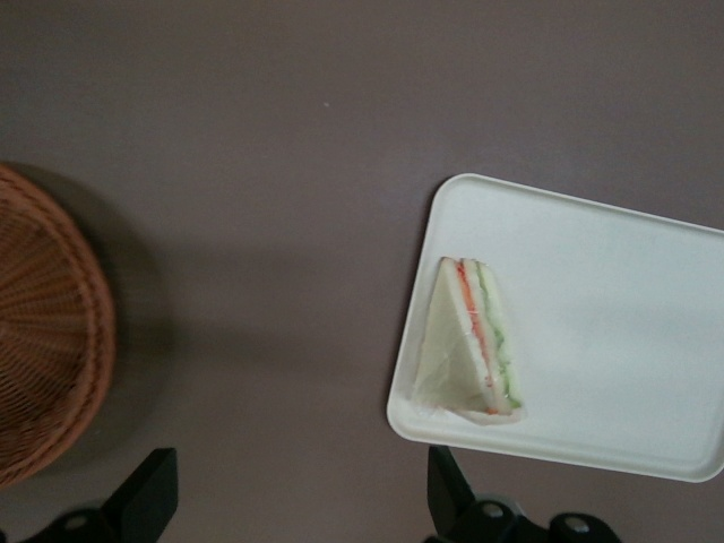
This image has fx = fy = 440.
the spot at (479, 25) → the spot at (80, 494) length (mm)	582
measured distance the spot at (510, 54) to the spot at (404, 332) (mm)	277
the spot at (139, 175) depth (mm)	391
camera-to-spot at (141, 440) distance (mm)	421
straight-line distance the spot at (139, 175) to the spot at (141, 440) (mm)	251
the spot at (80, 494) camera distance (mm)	422
